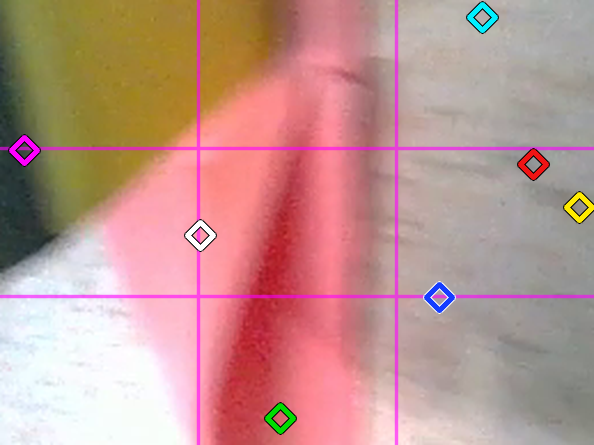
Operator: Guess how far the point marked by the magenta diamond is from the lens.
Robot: 3.6 inches.
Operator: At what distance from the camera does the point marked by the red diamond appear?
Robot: 3.6 inches.
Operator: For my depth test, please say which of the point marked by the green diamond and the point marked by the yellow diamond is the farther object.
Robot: The point marked by the green diamond.
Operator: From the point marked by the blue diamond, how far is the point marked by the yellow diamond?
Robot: 0.9 inches.
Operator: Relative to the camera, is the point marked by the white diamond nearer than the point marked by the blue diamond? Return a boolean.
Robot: False
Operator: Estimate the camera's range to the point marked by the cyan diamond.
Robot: 3.6 inches.
